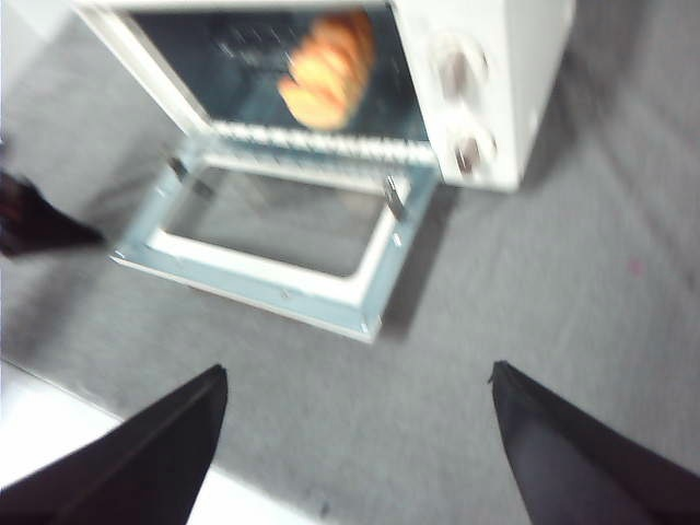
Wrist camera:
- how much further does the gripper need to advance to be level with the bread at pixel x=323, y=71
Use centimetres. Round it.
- The forward distance from the fingertips along the tool axis to the bread at pixel x=323, y=71 is 32 centimetres.
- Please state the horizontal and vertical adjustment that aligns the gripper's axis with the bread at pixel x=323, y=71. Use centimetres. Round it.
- Aligning the claw with the bread at pixel x=323, y=71 in gripper coordinates takes 3 centimetres to the left and 7 centimetres up.
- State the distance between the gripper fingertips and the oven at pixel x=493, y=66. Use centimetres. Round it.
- The Euclidean distance from the gripper fingertips to the oven at pixel x=493, y=66 is 25 centimetres.
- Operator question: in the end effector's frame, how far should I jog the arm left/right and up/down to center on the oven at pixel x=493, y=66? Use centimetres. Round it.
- To line the gripper up with the oven at pixel x=493, y=66 in its own frame, it should move 8 centimetres to the right and 7 centimetres up.
